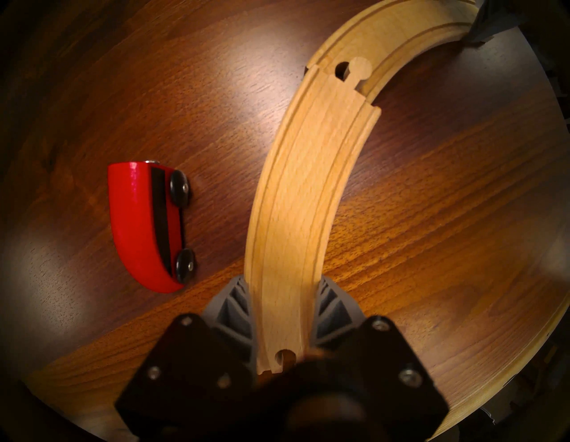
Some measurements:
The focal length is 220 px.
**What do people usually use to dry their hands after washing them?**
A towel

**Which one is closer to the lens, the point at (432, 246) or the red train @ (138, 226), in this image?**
the red train @ (138, 226)

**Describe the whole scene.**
A gripper is holding a curved piece of wooden toy track over a shiny brown wooden table. The far end of the piece is near another curved piece, which a second gripper or tool seems to touch at the top right. A red toy train car lies on its side to the left.

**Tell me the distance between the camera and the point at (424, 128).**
4.7 in

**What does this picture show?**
It shows a gripper handling wooden toy train track on a wooden table, with a red toy train car nearby.

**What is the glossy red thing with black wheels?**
It is a toy train car lying on its side.

